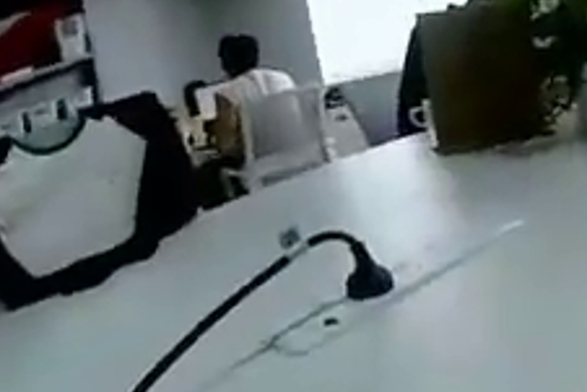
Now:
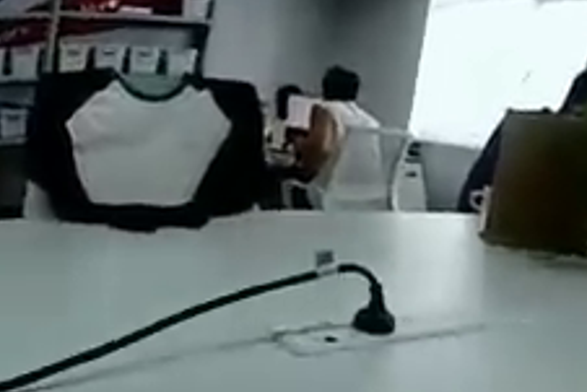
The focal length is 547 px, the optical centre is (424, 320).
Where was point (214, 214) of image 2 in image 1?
[161, 236]
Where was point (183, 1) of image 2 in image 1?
[58, 46]
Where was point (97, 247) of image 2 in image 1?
[59, 320]
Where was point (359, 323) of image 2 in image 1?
[354, 291]
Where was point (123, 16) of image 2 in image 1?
[6, 86]
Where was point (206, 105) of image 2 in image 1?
[112, 131]
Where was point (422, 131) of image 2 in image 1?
[334, 75]
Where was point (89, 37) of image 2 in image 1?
out of view
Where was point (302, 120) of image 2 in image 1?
[212, 111]
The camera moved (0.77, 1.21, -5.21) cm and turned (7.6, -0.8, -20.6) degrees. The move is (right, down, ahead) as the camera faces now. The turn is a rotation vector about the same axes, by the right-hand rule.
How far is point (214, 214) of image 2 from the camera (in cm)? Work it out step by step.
In image 1: (161, 236)
Lens distortion: too large to triangulate
Depth by eye ≈ 89.7 cm
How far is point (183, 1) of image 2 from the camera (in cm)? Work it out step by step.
In image 1: (58, 46)
Lens distortion: too large to triangulate
Depth by eye ≈ 398.6 cm
